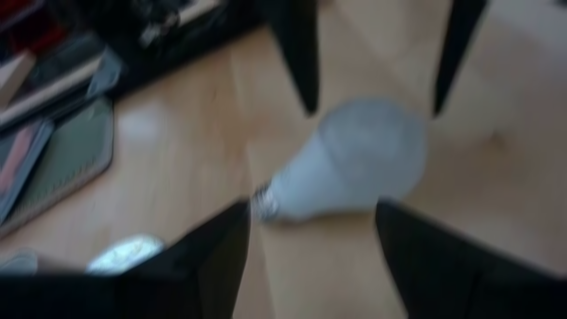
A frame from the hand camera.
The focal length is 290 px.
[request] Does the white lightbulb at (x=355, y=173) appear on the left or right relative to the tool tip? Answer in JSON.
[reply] {"estimate": "right"}
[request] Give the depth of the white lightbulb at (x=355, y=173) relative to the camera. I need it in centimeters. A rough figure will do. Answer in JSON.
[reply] {"estimate_cm": 15}
